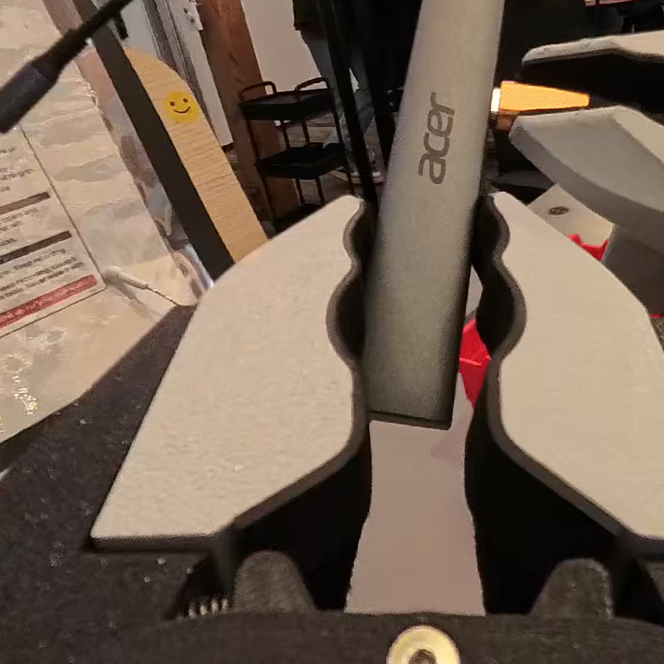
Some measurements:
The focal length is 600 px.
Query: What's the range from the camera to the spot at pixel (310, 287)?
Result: 100 mm.
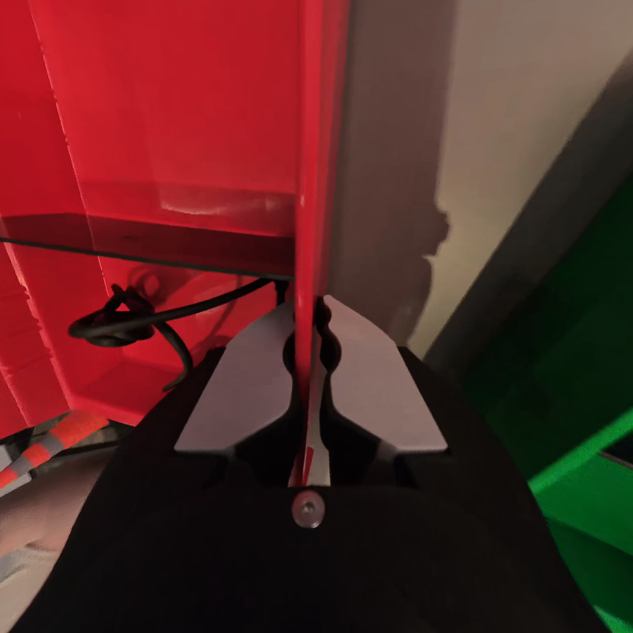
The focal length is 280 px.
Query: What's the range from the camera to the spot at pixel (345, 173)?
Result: 160 mm.
